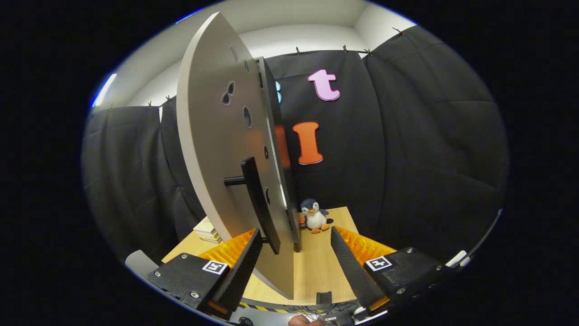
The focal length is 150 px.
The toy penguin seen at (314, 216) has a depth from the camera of 699 mm.
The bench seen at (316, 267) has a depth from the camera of 460 mm.
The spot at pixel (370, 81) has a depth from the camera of 704 mm.
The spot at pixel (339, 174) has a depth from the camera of 919 mm.
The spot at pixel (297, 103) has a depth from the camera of 835 mm.
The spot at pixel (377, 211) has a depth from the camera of 929 mm.
